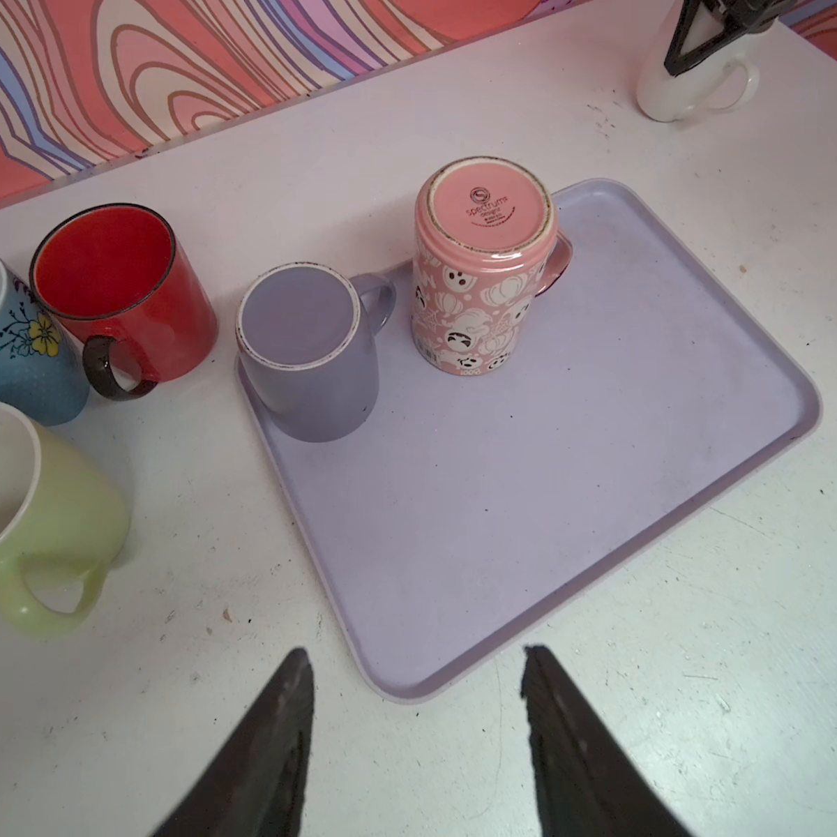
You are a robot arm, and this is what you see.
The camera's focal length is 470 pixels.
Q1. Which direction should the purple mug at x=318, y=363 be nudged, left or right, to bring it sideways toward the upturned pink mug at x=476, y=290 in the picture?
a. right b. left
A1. a.

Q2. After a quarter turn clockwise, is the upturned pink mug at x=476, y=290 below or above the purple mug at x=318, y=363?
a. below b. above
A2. a.

